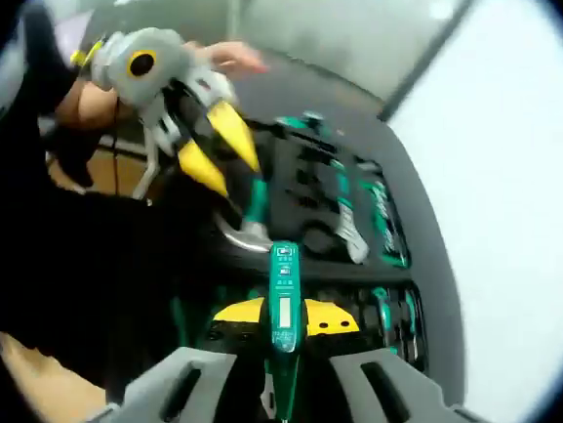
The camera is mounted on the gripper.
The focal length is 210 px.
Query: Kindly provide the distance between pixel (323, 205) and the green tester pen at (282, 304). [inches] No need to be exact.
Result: 9in
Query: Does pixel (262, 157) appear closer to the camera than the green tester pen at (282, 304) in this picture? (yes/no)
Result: no
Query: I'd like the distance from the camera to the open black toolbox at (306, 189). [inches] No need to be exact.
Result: 12in
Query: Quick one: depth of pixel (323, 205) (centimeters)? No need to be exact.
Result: 31cm
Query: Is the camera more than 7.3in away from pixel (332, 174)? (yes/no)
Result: yes
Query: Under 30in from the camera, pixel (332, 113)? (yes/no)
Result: yes
